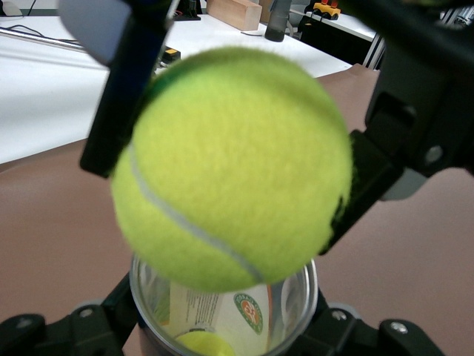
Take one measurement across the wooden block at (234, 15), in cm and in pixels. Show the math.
True span ≈ 21.9 cm
Opposite edges: (210, 15), (260, 15)
Apparent span = 260 - 210 = 50 px
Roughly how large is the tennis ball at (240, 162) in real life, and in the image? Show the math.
True span ≈ 7.7 cm
Opposite edges: (187, 285), (285, 59)
Apparent span = sqrt((285 - 187)^2 + (285 - 59)^2) = 246 px
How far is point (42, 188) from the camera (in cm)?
37.9
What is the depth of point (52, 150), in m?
0.437
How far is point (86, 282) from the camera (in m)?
0.300
